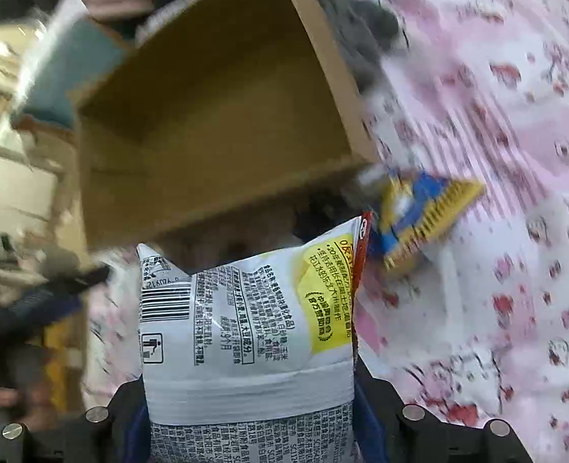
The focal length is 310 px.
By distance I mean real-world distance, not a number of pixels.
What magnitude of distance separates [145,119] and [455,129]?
0.358m

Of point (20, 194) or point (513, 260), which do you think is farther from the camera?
point (20, 194)

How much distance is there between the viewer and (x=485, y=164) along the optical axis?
20.3cm

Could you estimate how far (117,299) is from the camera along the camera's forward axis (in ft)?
1.255

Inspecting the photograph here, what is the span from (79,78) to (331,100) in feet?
2.176

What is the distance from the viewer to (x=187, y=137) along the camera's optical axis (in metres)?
0.343

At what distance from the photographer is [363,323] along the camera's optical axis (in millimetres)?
218

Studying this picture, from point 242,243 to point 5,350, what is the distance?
0.778 ft

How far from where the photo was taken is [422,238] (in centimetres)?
17.0

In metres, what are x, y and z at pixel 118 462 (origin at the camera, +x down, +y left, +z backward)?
(0.054, 0.039, -0.051)

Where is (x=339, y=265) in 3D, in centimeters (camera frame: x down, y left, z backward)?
(1.1, -1.9, -10.4)

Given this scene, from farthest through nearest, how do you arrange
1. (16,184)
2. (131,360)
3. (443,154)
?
1. (16,184)
2. (131,360)
3. (443,154)

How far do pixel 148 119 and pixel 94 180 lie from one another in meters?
0.118

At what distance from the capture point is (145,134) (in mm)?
376

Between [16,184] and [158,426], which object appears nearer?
[158,426]

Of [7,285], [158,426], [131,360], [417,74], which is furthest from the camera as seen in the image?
[7,285]

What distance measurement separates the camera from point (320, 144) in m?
0.267

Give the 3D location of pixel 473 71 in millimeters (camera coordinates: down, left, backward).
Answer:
(-146, -168, -214)

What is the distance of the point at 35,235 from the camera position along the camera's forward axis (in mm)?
1834

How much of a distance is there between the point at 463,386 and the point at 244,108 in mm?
311

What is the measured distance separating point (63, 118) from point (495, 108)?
72.0cm

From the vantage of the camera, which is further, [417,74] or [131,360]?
[131,360]

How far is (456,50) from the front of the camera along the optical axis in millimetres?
227
